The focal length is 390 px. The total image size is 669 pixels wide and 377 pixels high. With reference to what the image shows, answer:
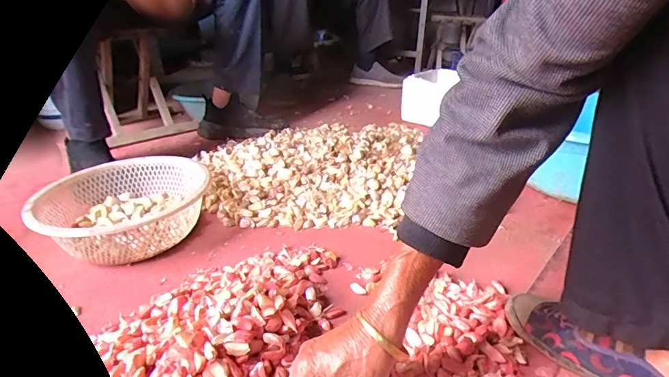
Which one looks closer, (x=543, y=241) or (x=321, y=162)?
(x=543, y=241)

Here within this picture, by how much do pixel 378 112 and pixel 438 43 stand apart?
2.226ft

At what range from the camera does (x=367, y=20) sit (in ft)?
5.410

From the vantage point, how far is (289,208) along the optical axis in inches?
29.66

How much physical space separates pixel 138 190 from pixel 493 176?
738 mm

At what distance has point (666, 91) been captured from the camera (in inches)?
9.74

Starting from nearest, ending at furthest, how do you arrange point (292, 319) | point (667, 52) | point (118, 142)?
1. point (667, 52)
2. point (292, 319)
3. point (118, 142)

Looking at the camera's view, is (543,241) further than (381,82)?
No

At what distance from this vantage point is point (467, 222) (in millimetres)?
310

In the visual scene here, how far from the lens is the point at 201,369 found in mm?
367

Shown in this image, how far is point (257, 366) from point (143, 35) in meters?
1.139

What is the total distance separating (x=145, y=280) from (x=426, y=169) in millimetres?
497

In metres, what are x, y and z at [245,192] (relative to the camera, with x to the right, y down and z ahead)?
(-0.186, 0.008, 0.816)

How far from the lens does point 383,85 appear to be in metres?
1.796

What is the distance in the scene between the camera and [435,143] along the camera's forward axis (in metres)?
0.319

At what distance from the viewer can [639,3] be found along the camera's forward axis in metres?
0.206

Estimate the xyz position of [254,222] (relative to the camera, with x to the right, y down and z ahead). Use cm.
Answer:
(-15.0, 6.4, 73.8)

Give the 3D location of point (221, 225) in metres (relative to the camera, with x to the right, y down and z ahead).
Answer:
(-0.215, 0.071, 0.743)

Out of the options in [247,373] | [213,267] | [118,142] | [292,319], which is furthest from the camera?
[118,142]

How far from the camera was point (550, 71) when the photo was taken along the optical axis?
0.256 m

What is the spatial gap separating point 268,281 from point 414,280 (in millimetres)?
257

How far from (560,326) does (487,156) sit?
26.3 centimetres

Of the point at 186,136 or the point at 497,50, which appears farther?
the point at 186,136
